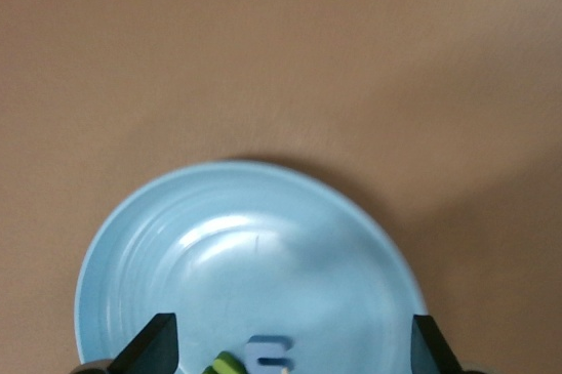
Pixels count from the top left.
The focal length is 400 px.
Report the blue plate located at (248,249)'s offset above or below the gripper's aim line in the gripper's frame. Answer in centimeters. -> Up: 2.1 cm
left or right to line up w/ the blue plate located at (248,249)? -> Left
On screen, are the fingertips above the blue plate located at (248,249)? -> No
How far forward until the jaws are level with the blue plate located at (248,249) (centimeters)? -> 6.5 cm
